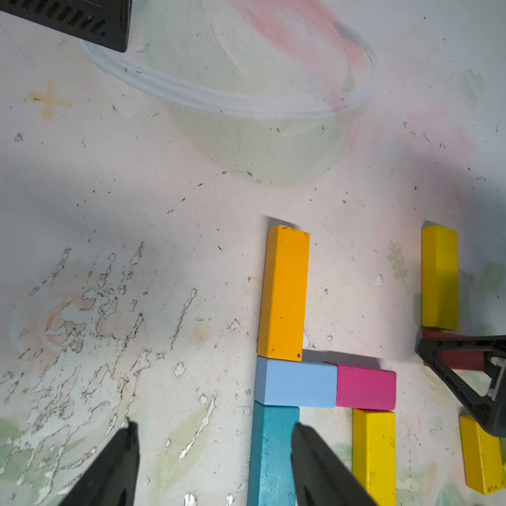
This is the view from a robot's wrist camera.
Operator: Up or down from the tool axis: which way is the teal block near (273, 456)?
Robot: down
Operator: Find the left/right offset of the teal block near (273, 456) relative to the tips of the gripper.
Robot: right by 3.8 centimeters
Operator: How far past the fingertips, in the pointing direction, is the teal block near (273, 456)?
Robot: about 5.2 centimeters
